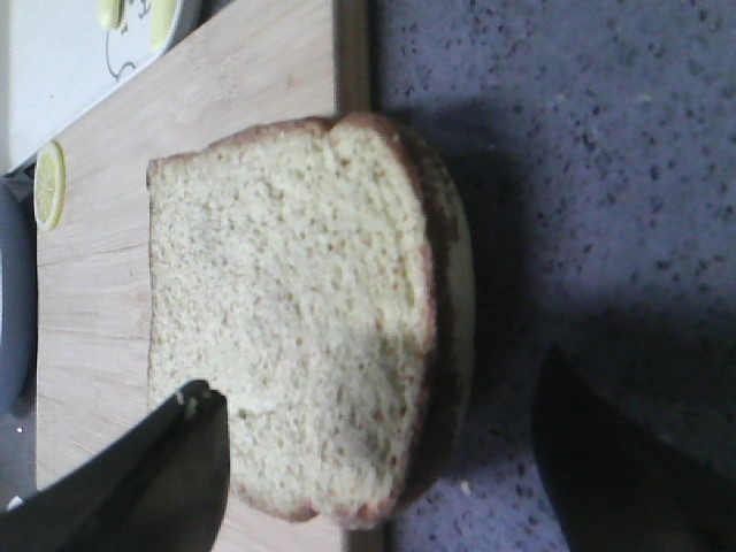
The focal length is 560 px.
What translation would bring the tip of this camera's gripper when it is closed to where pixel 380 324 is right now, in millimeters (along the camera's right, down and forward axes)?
(1, -17, 18)

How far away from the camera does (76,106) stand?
396 millimetres

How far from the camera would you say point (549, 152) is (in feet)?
0.467

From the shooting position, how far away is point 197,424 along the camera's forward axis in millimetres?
99

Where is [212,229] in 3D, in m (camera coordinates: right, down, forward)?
(-0.052, -0.011, 0.193)

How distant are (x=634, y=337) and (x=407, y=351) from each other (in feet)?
0.163

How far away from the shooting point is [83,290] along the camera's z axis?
1.098ft

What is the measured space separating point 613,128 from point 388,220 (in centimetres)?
5.6

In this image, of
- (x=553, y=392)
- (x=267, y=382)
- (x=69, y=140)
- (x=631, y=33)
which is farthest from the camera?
(x=69, y=140)

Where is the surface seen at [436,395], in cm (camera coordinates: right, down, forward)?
(1.6, 3.0, 12.7)

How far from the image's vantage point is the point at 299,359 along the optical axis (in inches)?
6.11

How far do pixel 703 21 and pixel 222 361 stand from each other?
0.517 feet

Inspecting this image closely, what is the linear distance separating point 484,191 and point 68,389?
0.994ft

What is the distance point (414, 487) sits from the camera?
0.132 m

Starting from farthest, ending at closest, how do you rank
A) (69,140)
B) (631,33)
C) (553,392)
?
(69,140) > (631,33) > (553,392)

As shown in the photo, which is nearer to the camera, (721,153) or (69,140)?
(721,153)

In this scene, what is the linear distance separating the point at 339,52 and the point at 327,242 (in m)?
0.067

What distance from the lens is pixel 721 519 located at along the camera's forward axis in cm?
6.4

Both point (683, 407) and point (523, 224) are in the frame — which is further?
point (523, 224)

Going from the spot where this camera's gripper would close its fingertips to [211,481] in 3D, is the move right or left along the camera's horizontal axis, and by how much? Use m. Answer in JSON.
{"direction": "left", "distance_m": 0.032}

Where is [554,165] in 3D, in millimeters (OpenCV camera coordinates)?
(47, -24, 141)

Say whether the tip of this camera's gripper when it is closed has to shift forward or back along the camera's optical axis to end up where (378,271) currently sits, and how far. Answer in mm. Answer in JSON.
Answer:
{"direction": "forward", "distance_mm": 19}

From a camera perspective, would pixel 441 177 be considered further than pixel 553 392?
Yes

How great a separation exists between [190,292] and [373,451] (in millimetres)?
101

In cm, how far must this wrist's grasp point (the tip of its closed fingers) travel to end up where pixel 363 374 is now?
2.2

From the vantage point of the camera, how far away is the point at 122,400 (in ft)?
0.940

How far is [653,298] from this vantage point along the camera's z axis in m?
0.123
